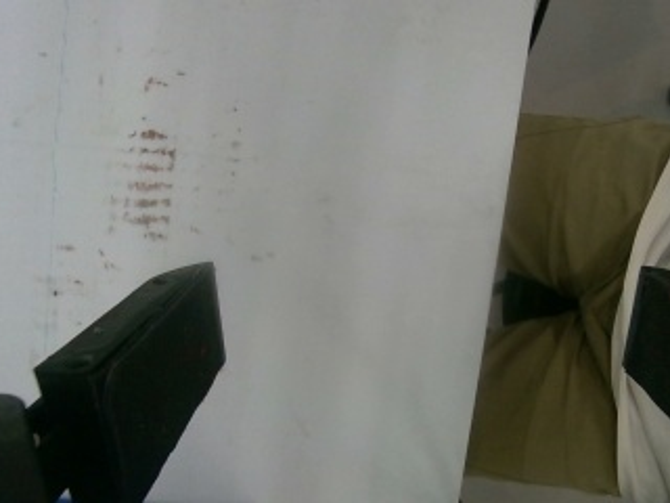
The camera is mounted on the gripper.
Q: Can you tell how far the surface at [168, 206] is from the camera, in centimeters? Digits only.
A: 30.4
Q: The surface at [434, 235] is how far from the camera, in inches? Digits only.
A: 11.8
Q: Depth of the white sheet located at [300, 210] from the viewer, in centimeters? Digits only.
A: 30.3
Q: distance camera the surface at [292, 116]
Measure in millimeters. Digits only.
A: 304
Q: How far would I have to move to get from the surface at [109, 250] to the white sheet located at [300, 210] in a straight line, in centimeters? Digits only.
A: 12.5
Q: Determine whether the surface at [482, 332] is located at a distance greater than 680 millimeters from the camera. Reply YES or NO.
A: NO
